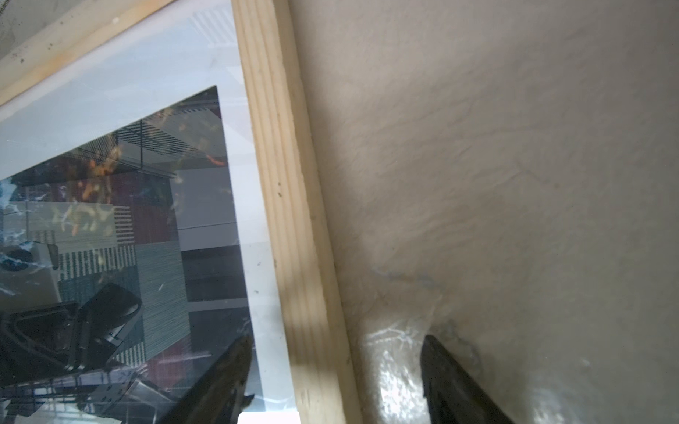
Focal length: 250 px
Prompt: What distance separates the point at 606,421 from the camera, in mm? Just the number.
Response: 77

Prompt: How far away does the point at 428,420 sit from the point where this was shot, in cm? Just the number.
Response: 9.9

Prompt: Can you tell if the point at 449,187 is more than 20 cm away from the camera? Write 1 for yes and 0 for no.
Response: 0

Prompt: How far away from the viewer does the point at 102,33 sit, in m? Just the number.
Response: 0.155

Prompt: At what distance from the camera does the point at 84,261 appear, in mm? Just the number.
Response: 164

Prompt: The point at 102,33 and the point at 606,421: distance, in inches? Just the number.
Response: 11.6

